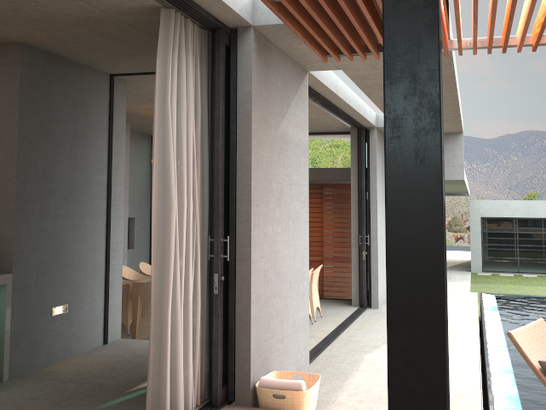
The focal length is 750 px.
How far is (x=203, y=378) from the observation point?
597cm

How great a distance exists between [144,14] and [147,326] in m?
4.86

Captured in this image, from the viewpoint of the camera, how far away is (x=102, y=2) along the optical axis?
5191 millimetres

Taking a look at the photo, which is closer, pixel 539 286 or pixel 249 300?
pixel 249 300

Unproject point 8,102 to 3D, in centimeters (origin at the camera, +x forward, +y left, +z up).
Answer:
(652, 236, 90)

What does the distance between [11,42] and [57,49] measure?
455 mm

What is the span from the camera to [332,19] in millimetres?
4980

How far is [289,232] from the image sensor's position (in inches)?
283

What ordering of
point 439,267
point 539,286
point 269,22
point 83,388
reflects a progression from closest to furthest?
point 439,267, point 269,22, point 83,388, point 539,286

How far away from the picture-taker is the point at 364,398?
7.56 meters

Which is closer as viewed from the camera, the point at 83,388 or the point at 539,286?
the point at 83,388

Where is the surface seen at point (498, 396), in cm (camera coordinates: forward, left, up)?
(782, -219, -185)

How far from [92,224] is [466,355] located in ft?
16.4

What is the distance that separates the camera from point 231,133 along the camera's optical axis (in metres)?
6.01

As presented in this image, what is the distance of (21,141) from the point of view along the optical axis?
6.55 metres

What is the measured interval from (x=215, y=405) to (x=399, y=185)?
14.7 feet

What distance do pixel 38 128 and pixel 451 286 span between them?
19.2 m

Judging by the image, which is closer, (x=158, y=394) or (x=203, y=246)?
(x=158, y=394)

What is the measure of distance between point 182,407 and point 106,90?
3975 mm

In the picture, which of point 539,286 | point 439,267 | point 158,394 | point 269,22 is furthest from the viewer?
point 539,286

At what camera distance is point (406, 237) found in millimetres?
1688

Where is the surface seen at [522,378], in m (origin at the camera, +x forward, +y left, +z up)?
(8.64, -2.68, -1.85)

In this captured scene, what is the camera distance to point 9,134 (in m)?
6.51
